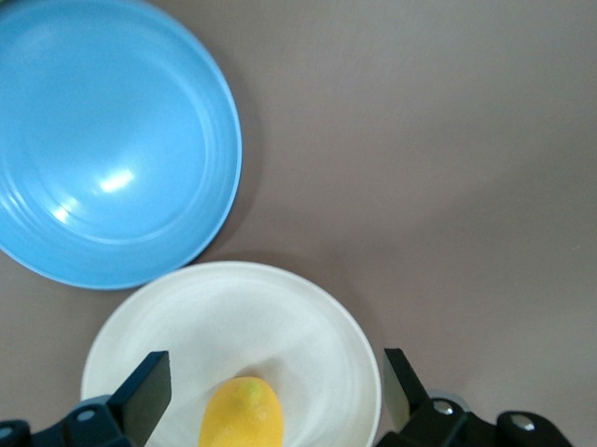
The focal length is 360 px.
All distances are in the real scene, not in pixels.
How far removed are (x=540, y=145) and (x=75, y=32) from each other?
1.147ft

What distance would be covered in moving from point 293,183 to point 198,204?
0.073 m

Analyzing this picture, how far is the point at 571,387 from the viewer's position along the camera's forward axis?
12.17 inches

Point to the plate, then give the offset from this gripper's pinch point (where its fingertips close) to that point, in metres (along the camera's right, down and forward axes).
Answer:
[309,325], offset (0.017, 0.018, 0.114)

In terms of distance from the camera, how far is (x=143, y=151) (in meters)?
0.265

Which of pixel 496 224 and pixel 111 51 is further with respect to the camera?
pixel 496 224

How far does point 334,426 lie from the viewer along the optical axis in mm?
295

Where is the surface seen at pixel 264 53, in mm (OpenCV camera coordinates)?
(-27, -125, 262)

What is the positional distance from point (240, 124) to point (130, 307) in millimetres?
156

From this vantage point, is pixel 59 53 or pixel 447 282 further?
pixel 447 282

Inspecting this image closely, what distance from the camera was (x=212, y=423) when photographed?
9.56 inches

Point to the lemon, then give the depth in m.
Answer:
(243,414), 0.243 m

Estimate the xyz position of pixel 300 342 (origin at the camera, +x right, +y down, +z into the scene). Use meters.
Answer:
(0.000, 0.093, 0.285)

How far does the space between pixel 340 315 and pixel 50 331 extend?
0.777 feet

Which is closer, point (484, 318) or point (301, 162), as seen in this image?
point (301, 162)

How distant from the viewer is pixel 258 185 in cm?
27.6

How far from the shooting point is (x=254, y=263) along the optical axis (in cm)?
27.0

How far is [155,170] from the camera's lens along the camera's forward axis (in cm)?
26.8

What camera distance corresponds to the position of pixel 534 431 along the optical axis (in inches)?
3.60
